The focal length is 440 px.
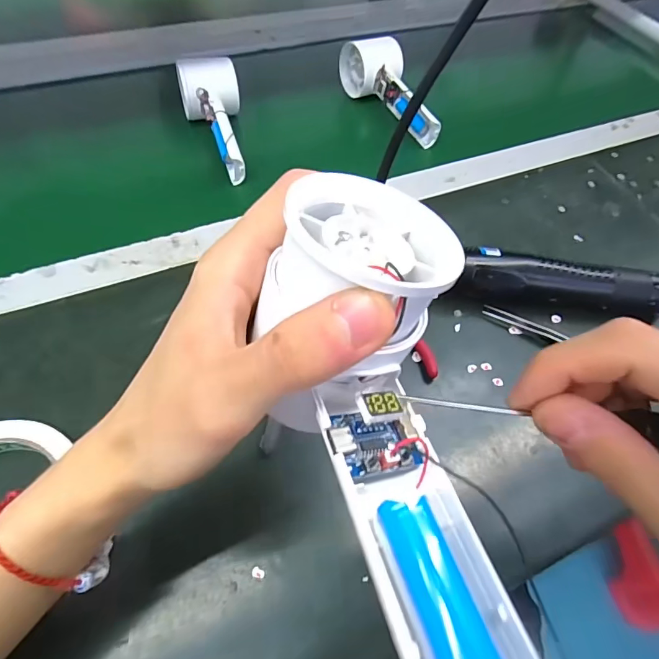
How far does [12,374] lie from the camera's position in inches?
11.93

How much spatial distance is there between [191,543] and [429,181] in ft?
1.266

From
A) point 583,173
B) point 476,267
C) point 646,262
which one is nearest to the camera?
point 476,267

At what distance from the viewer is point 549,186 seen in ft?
1.511

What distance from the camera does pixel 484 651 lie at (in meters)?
0.106

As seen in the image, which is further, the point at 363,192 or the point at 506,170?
the point at 506,170

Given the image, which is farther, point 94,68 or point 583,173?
point 94,68

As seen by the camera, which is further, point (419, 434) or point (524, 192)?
point (524, 192)

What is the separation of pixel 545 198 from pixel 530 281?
15.2 cm

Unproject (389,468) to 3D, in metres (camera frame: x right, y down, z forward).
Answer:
(0.019, 0.043, 0.137)

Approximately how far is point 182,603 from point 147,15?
1445 millimetres

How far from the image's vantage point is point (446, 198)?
439mm

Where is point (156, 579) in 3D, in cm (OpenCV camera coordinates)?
(-9.7, 14.1, 24.8)

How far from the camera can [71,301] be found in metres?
0.334

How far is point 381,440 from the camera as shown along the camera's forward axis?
144 millimetres

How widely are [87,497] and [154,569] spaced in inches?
5.00

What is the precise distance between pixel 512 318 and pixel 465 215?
123 mm

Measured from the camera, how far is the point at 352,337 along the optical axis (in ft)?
0.387

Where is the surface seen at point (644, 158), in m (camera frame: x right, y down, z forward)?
(0.348, -0.189, 0.488)

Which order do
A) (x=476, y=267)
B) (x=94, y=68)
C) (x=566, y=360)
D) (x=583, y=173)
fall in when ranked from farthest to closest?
1. (x=94, y=68)
2. (x=583, y=173)
3. (x=476, y=267)
4. (x=566, y=360)

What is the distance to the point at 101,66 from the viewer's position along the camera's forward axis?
56.7 cm

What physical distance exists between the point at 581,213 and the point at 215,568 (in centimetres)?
44.5

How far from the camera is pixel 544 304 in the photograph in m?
0.374
